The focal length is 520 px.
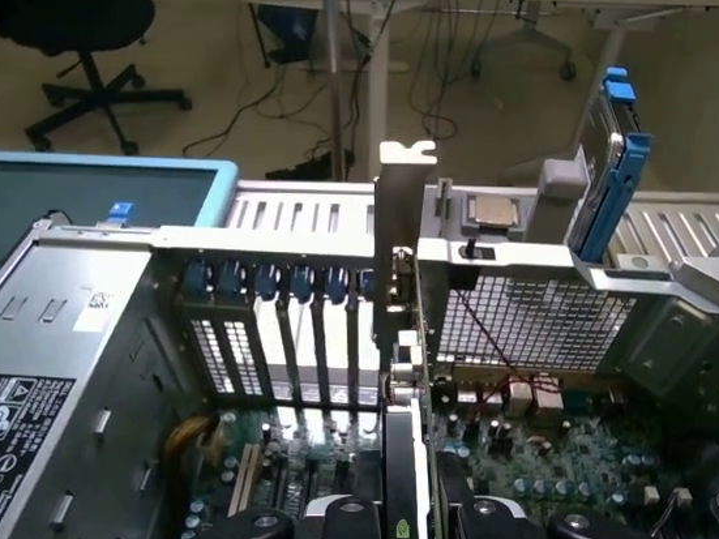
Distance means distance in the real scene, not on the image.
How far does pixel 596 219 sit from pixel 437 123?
1992 millimetres

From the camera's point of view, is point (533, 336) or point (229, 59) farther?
point (229, 59)

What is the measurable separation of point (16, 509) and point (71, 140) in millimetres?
2380

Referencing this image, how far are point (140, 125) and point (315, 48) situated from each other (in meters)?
1.019

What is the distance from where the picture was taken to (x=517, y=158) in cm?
211.2

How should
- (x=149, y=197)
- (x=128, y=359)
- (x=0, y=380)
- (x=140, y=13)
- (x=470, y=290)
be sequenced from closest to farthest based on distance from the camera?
(x=0, y=380), (x=128, y=359), (x=470, y=290), (x=149, y=197), (x=140, y=13)

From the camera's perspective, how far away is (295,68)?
272.8 centimetres

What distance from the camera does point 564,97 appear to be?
2.497 metres

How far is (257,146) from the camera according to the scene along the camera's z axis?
2178mm

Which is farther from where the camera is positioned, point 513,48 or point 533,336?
point 513,48

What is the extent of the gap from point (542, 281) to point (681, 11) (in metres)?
1.513

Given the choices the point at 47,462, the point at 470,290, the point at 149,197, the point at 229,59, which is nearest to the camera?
the point at 47,462

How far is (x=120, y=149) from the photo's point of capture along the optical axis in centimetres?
215.1

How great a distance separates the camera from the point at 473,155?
2.118 m

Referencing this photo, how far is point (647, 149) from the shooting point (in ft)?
1.204

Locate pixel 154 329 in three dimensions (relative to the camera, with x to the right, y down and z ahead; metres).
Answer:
(-0.112, 0.033, 0.282)

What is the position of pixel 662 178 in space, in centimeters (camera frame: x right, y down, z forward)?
(121.2, -36.6, 202.3)

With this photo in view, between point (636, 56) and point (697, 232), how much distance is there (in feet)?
7.021

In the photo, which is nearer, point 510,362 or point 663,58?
point 510,362

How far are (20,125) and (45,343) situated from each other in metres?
2.522

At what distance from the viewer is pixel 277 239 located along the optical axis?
27.7cm

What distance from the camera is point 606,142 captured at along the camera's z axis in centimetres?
39.8

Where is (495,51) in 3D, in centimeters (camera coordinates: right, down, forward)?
(75.8, -121.6, 285.2)
